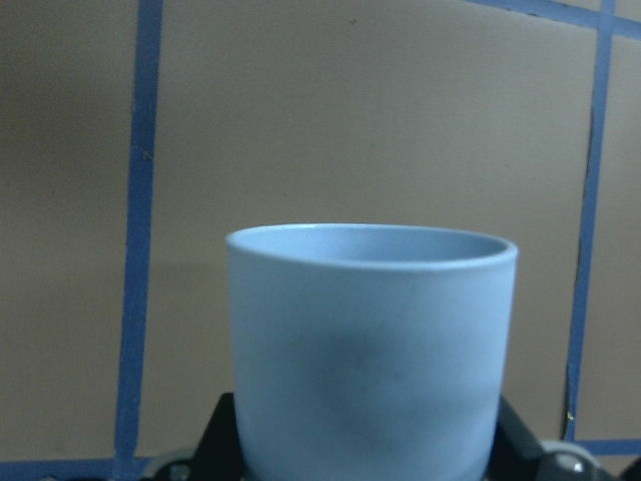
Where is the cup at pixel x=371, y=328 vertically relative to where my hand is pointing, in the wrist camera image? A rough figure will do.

up by 4 cm

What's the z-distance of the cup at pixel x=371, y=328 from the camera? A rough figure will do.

11 cm

